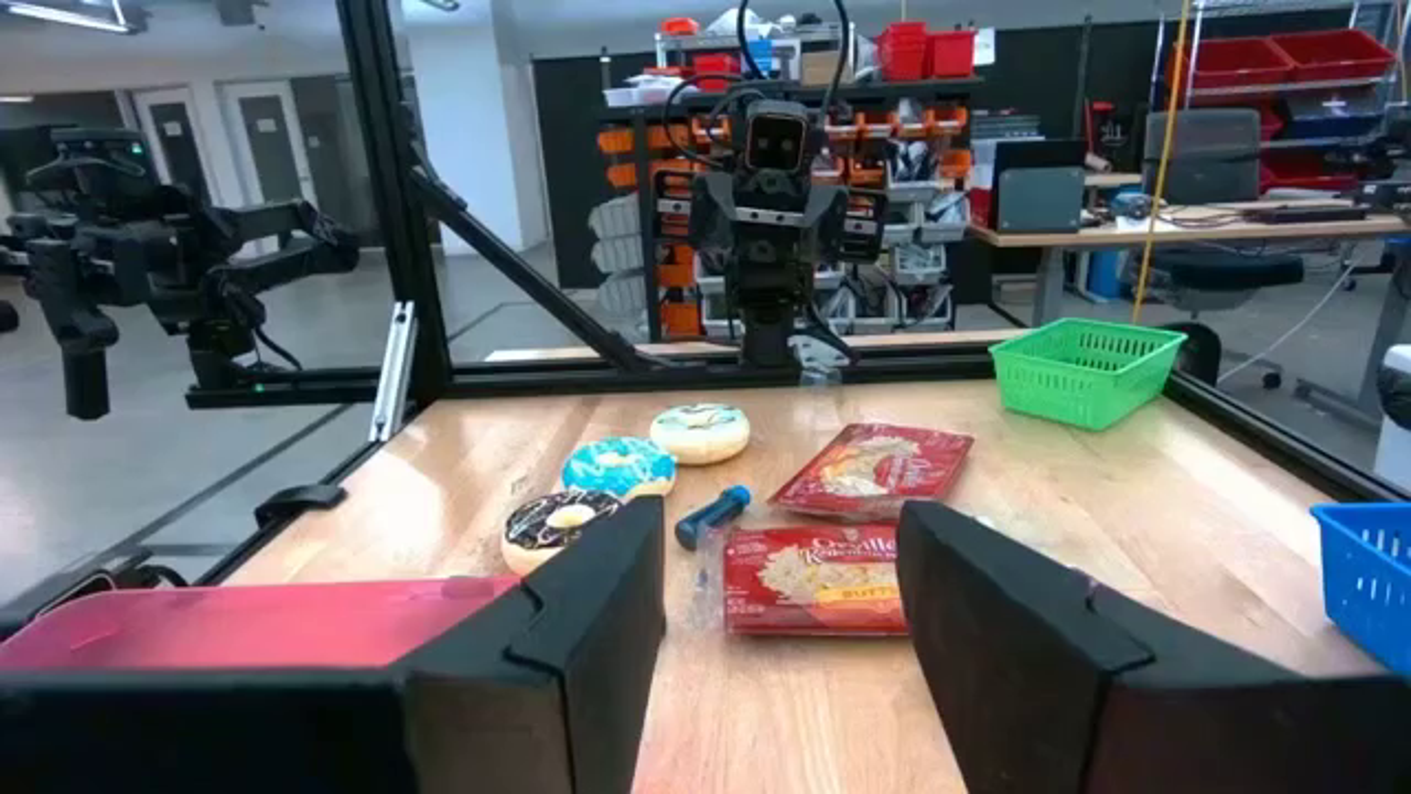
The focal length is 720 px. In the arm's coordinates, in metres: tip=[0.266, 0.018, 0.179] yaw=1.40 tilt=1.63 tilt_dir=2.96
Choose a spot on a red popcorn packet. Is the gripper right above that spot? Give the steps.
Red popcorn packet: at (889, 464)
Spot straight below the gripper: below the picture
Offset right in the picture ≈ 0.114 m
Offset up in the picture ≈ 0.388 m
Picture right, in the arm's axes = (cos(yaw), sin(yaw)) = (cos(1.40), sin(1.40)) = (0.170, 0.985)
Picture up, in the arm's axes = (-sin(yaw), cos(yaw)) = (-0.985, 0.170)
Move = offset right × picture right + offset up × picture up = 0.114 × (0.170, 0.985) + 0.388 × (-0.985, 0.170) = (-0.363, 0.178) m
New position = tip + move = (0.266, 0.018) + (-0.363, 0.178) = (-0.097, 0.196) m
Length of the move = √((-0.363)² + 0.178²) = 0.404 m
Lined up (within 0.02 m)? 0.404 ≥ 0.02, so no
